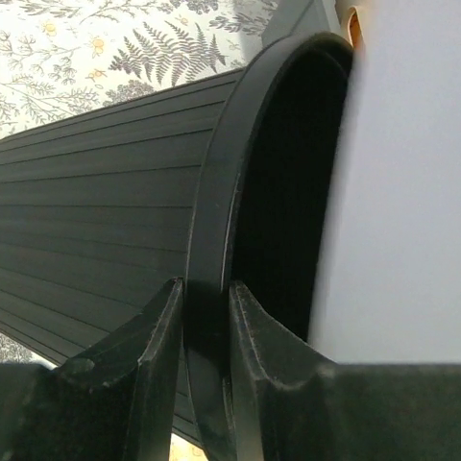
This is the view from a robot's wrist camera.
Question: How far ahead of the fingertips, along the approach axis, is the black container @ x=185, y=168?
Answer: 0.044m

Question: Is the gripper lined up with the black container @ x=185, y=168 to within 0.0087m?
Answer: no

